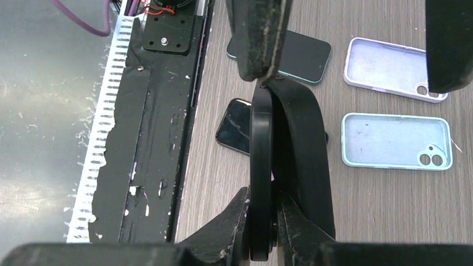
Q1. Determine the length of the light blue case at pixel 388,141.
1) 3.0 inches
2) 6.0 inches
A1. 2) 6.0 inches

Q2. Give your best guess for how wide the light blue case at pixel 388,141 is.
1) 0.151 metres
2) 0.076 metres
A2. 2) 0.076 metres

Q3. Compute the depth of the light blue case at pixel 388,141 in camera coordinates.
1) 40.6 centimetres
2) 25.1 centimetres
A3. 1) 40.6 centimetres

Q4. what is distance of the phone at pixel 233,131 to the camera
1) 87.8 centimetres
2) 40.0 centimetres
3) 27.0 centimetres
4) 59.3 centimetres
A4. 2) 40.0 centimetres

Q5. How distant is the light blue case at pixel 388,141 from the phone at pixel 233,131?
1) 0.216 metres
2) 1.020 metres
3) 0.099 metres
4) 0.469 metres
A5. 1) 0.216 metres

